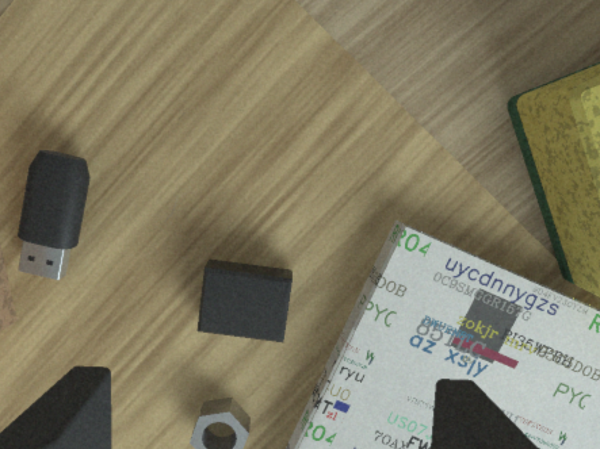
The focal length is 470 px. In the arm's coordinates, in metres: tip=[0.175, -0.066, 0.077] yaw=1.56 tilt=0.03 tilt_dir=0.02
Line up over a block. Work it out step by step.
Block: at (244, 300)
Going straight down, the gripper lands at: (275, 322)
Error right in the picture ≈ -0.011 m
Error up in the picture ≈ 0.008 m
Picture right, in the arm's axes = (cos(yaw), sin(yaw)) = (cos(1.56), sin(1.56)) = (0.011, 1.000)
Picture up, in the arm's axes = (-sin(yaw), cos(yaw)) = (-1.000, 0.011)
Move = error right * picture right + error up * picture up = -0.011 * (0.011, 1.000) + 0.008 * (-1.000, 0.011) = (-0.008, -0.011) m
Target = tip + move = (0.175, -0.066) + (-0.008, -0.011) = (0.167, -0.077) m
Length of the move = sqrt((-0.008)^2 + (-0.011)^2) = 0.014 m
Already lined up (within 0.02 m)? 0.014 < 0.02, so yes
